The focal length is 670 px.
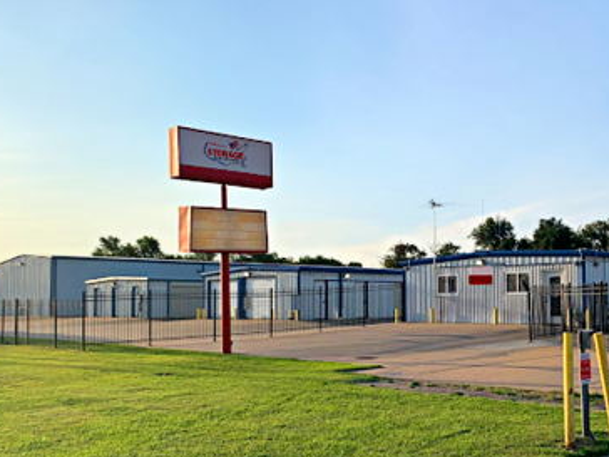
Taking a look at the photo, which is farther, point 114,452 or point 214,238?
point 214,238

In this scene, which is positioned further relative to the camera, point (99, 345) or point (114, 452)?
point (99, 345)

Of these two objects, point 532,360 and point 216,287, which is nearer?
point 532,360

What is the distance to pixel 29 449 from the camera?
7254 mm

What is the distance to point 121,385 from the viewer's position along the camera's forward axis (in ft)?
41.0

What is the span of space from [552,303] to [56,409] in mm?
24888

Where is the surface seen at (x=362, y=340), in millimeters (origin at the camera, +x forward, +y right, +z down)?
(24237, 2121, 4123)

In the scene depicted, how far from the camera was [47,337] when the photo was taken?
30817 millimetres

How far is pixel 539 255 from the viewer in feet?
99.4

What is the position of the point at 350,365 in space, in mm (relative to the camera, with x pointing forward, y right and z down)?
(15559, 1086, 3242)

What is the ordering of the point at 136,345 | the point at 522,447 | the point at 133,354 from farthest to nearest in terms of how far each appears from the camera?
the point at 136,345 > the point at 133,354 > the point at 522,447

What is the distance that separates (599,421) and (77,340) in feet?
76.0

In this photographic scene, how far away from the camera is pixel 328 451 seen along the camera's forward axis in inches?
262

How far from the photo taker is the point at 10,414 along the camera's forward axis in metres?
9.62

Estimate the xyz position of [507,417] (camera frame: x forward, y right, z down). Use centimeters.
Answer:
(822, 260, 242)

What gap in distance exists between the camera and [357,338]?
2514 cm

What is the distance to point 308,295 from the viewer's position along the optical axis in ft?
134

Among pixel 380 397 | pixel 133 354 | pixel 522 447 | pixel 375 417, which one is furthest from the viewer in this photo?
pixel 133 354

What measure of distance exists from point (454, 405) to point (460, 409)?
0.94 ft

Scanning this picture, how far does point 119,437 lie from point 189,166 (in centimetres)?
1369

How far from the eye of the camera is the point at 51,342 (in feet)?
87.3

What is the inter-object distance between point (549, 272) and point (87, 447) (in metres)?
26.6

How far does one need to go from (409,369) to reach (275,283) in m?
27.4
